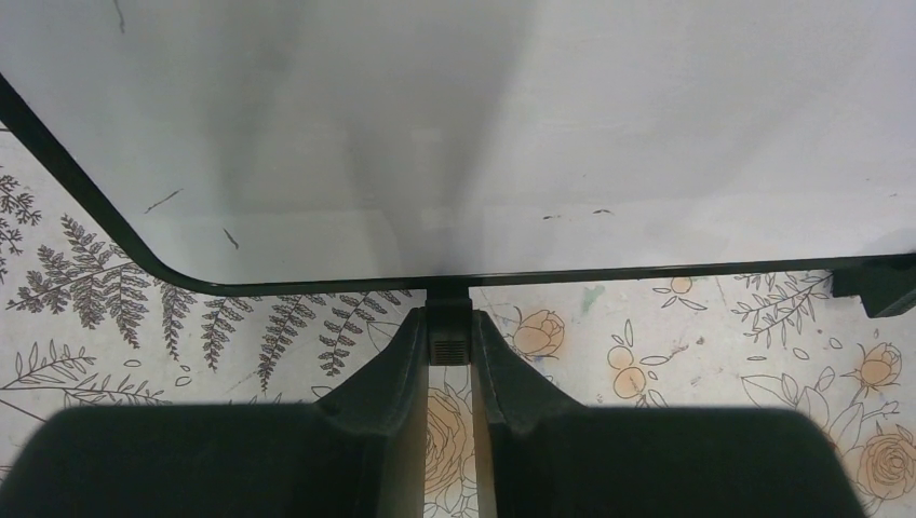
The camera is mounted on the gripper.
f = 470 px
Relative to the gripper, the whiteboard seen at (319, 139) is on the left.
The distance from the camera to the whiteboard comes out to 93 mm.
